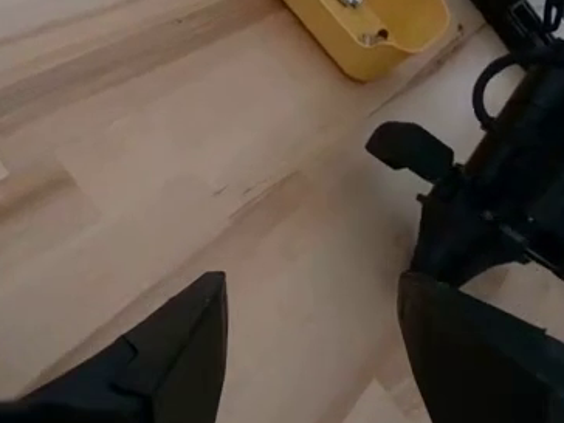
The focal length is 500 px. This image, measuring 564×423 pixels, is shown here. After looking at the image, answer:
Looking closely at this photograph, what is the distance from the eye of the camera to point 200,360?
0.080 metres

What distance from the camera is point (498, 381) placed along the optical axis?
0.231 feet

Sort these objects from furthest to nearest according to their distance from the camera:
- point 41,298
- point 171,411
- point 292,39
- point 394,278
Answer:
point 292,39, point 394,278, point 41,298, point 171,411

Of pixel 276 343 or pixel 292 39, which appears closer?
pixel 276 343

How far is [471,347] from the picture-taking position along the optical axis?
77mm

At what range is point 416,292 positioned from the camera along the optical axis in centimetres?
9.8

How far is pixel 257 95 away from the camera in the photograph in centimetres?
36.7

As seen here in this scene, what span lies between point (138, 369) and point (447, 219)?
312 mm

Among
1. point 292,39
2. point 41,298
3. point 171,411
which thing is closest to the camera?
point 171,411

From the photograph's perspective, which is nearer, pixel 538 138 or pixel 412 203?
pixel 538 138

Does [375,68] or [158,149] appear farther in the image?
[375,68]

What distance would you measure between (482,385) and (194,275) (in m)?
0.234

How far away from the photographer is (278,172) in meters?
0.352

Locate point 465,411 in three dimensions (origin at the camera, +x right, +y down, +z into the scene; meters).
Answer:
(0.029, 0.031, 0.080)

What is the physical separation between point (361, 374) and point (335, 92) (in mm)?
219

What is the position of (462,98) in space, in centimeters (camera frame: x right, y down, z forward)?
(17.9, -11.3, 50.3)

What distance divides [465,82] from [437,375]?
482 millimetres

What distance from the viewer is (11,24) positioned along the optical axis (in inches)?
11.32

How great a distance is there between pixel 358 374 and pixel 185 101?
0.213m

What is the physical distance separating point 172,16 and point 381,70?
17.1cm

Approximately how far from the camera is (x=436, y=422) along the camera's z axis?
91 millimetres

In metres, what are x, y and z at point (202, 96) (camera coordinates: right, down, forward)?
(-0.055, -0.078, 0.341)

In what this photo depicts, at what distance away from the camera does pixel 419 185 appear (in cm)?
42.3
